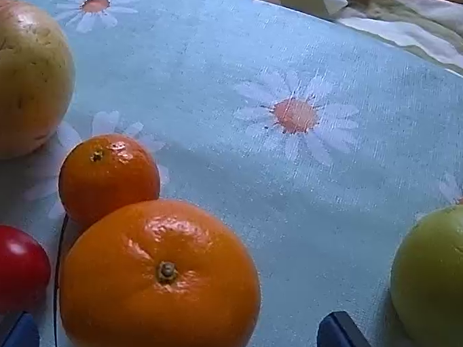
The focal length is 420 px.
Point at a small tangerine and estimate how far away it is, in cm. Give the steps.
Location: (108, 179)
Endpoints: (59, 195), (151, 156)
Size in pixels = √((151 − 59)² + (195 − 156)²) = 100 px
Physical size ≈ 3.6 cm
Depth = focal length × physical size ÷ size in pixels = 420 × 3.6 ÷ 100 = 15.1 cm
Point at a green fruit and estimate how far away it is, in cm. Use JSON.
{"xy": [459, 281], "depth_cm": 10.6}
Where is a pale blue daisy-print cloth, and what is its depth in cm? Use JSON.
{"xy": [310, 220], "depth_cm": 16.1}
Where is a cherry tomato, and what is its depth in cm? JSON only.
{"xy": [6, 268], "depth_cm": 12.9}
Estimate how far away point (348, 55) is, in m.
0.213
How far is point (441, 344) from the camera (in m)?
0.115
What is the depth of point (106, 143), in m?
0.145
